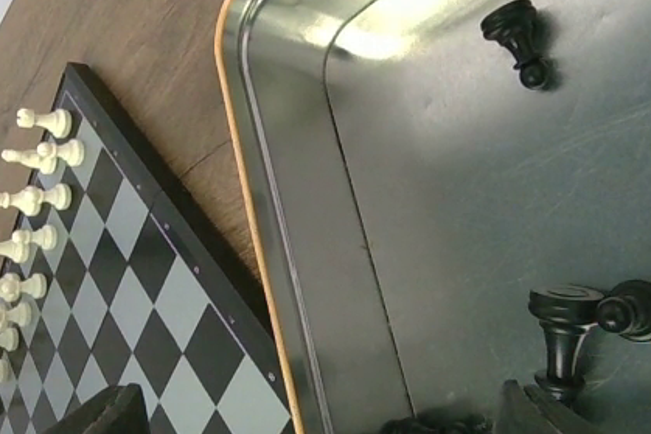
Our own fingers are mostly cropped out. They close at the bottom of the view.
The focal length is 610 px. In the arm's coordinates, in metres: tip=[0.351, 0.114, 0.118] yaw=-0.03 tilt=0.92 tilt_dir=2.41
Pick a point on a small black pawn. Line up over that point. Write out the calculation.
Small black pawn: at (508, 25)
Where the gripper would land: (565, 359)
Gap right in the picture ≈ -0.012 m
Gap up in the picture ≈ 0.094 m
Picture right, in the arm's axes = (cos(yaw), sin(yaw)) = (cos(-0.03), sin(-0.03)) = (1.000, -0.030)
Picture up, in the arm's axes = (-sin(yaw), cos(yaw)) = (0.030, 1.000)
Move = gap right × picture right + gap up × picture up = -0.012 × (1.000, -0.030) + 0.094 × (0.030, 1.000) = (-0.009, 0.094) m
Goal = tip + move = (0.351, 0.114) + (-0.009, 0.094) = (0.342, 0.208) m
Length of the move = √((-0.009)² + 0.094²) = 0.094 m
Lined up already (within 0.02 m)? 0.094 ≥ 0.02, so no
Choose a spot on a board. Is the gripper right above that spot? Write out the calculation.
Board: at (153, 305)
Where the gripper would land: (565, 359)
Gap right in the picture ≈ -0.197 m
Gap up in the picture ≈ 0.005 m
Picture right, in the arm's axes = (cos(yaw), sin(yaw)) = (cos(-0.03), sin(-0.03)) = (1.000, -0.030)
Picture up, in the arm's axes = (-sin(yaw), cos(yaw)) = (0.030, 1.000)
Move = gap right × picture right + gap up × picture up = -0.197 × (1.000, -0.030) + 0.005 × (0.030, 1.000) = (-0.197, 0.011) m
Goal = tip + move = (0.351, 0.114) + (-0.197, 0.011) = (0.154, 0.125) m
Length of the move = √((-0.197)² + 0.011²) = 0.197 m
Lined up (within 0.02 m)? 0.197 ≥ 0.02, so no
